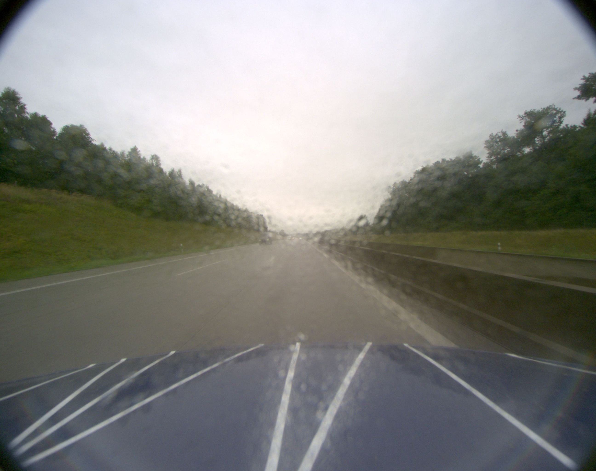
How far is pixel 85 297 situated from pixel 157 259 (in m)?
12.4

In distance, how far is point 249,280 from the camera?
8.17 meters

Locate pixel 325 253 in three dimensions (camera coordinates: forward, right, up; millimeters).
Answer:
(19252, 2435, -1401)

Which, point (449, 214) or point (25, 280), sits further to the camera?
point (449, 214)

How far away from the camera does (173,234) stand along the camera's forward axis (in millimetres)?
31765

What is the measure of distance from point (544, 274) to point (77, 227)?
99.7 ft

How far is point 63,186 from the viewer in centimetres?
3429

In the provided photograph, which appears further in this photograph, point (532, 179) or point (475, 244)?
point (532, 179)

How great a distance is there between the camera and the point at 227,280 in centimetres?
806

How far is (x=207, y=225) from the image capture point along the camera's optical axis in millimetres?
51894

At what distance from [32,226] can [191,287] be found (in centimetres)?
1910

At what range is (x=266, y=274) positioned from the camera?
911 cm

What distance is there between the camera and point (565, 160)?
111 ft

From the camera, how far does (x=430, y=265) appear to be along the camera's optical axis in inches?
353

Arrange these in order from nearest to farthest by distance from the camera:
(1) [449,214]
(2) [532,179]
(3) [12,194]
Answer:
(3) [12,194], (2) [532,179], (1) [449,214]

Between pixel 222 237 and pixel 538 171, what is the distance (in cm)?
6033

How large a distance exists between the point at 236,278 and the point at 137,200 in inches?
1299

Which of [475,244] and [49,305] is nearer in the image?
[49,305]

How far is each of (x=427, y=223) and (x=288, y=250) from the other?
52.7 meters

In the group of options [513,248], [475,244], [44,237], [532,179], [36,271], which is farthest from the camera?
[532,179]

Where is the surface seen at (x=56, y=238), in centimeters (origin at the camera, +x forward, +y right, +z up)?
(1602, -1857, -7)

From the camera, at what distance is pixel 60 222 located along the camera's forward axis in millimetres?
19204

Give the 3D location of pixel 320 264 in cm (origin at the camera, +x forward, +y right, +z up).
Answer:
(1185, 119, -151)
